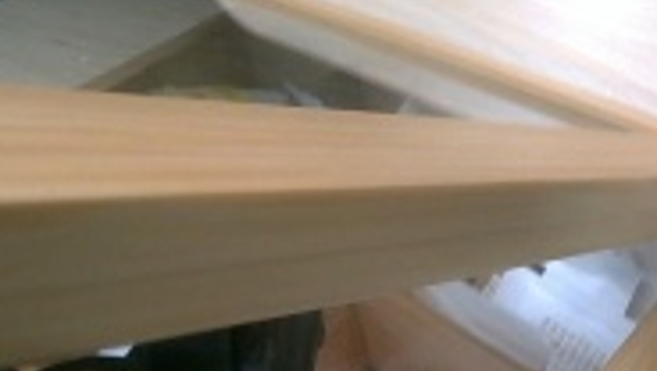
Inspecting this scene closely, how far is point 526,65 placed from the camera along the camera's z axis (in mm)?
392

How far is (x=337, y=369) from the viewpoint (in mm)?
212

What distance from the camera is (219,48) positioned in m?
0.317

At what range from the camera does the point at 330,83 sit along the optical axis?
0.288 meters

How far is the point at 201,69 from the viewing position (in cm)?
31.0

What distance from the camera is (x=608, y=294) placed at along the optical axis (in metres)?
0.207
